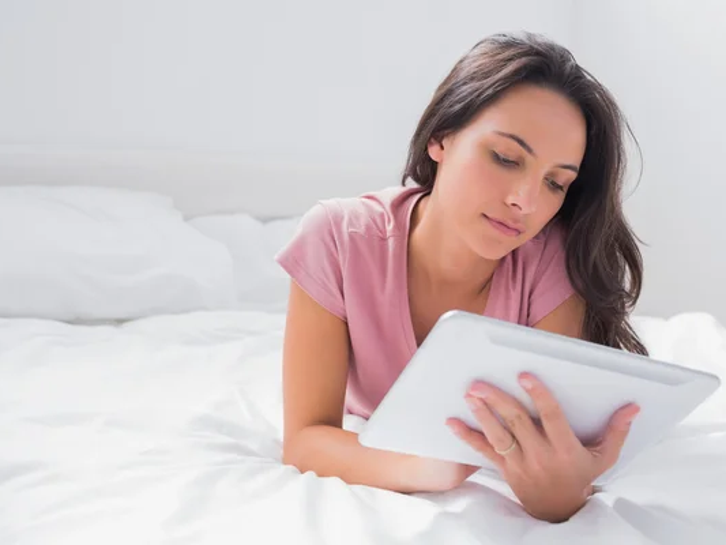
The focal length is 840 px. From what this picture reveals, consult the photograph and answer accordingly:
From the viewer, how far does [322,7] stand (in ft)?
9.77

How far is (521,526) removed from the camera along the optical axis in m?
0.90

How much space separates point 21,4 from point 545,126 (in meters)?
1.94

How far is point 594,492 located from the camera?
3.45 ft

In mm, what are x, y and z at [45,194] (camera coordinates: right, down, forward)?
(-868, -214, 2325)

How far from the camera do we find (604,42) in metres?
3.51

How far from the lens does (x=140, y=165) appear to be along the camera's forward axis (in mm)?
2644

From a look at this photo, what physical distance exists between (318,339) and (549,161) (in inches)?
15.7

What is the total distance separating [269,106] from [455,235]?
5.84 ft

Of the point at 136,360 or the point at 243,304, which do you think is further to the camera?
the point at 243,304

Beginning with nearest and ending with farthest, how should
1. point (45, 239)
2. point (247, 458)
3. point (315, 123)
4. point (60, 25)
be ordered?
point (247, 458) → point (45, 239) → point (60, 25) → point (315, 123)

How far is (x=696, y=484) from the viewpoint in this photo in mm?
1059

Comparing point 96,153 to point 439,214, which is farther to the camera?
point 96,153

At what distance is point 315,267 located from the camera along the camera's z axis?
122cm

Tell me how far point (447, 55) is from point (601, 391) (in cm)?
263

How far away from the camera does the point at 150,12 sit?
105 inches

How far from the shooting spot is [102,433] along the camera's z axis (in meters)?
1.20

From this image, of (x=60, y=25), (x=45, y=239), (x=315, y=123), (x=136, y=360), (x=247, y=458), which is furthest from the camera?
(x=315, y=123)

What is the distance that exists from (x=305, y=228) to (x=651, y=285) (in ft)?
8.15

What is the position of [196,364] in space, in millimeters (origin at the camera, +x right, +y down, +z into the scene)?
(-334, 185, 1701)

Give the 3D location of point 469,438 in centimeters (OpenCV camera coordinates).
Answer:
(11, 18, 90)

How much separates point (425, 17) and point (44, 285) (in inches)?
72.9

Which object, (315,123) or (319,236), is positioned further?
(315,123)
